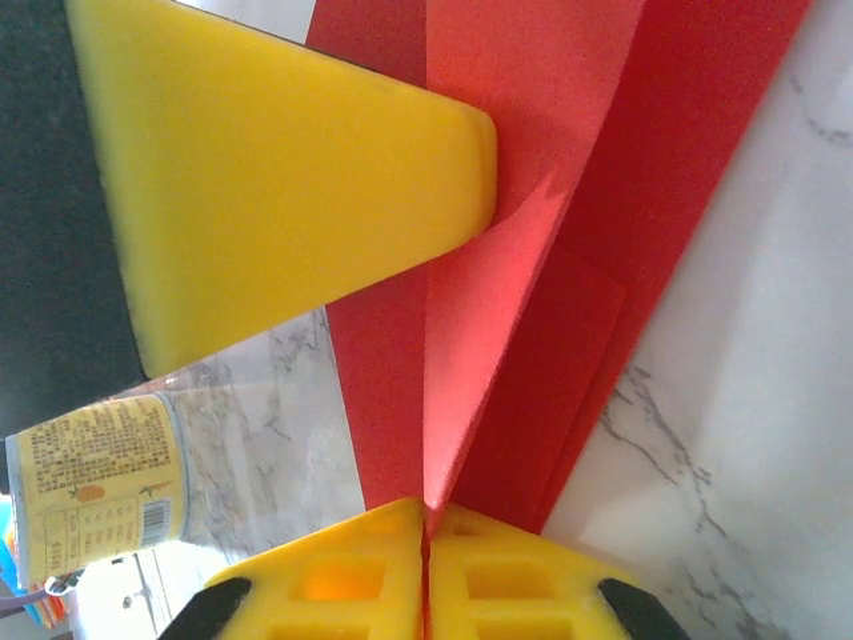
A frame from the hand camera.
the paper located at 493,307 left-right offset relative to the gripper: 0.008 m to the right.
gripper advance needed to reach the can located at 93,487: 0.098 m.
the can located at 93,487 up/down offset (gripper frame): 0.080 m down.
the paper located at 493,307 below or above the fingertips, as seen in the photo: Above.
